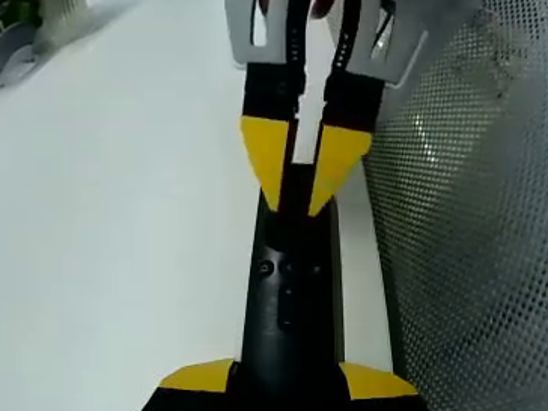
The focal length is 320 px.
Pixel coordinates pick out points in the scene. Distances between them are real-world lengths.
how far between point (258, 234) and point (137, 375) 0.088 meters
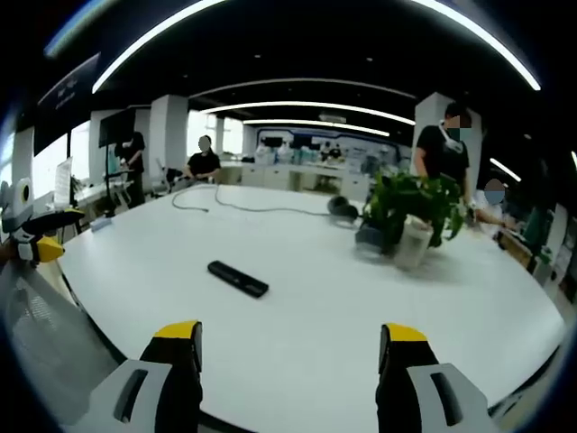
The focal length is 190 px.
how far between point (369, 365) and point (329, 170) 2.805 meters
